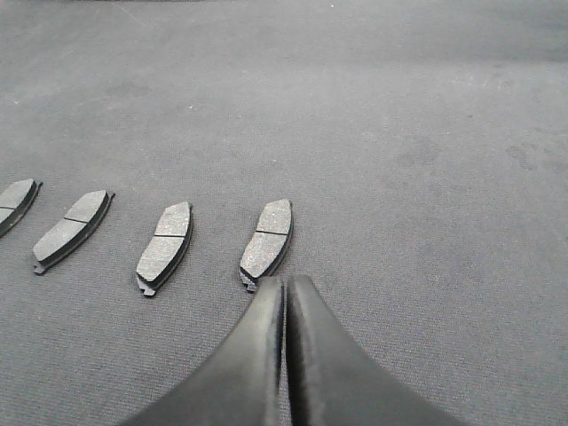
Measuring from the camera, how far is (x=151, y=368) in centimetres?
34.3

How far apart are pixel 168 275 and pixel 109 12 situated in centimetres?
74.6

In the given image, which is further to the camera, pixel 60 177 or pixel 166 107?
pixel 166 107

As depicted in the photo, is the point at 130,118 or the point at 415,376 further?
the point at 130,118

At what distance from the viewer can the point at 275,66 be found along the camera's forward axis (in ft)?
2.278

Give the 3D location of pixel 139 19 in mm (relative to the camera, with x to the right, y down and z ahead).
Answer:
(-289, -358, 888)

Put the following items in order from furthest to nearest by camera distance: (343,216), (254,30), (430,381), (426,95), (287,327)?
(254,30) → (426,95) → (343,216) → (430,381) → (287,327)

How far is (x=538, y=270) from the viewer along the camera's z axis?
0.379 meters

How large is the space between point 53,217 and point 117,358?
0.200 metres

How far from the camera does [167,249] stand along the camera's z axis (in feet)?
1.353

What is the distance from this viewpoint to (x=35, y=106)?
657 mm

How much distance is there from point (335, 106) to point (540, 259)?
0.315 m

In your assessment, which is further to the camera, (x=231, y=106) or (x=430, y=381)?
(x=231, y=106)

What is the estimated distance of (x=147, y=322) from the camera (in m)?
0.373

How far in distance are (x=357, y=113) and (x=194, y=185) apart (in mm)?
235

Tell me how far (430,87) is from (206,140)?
31.7cm

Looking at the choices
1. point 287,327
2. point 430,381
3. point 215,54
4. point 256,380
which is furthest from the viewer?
point 215,54

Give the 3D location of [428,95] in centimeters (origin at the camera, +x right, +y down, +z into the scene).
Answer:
(19.4, -14.0, 59.9)

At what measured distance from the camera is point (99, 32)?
0.853 meters

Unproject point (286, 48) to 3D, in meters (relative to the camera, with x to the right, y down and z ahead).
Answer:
(0.003, -0.252, 0.738)

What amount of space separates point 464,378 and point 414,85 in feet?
1.374

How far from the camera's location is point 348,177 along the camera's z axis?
486 millimetres

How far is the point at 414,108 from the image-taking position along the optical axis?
57.7cm
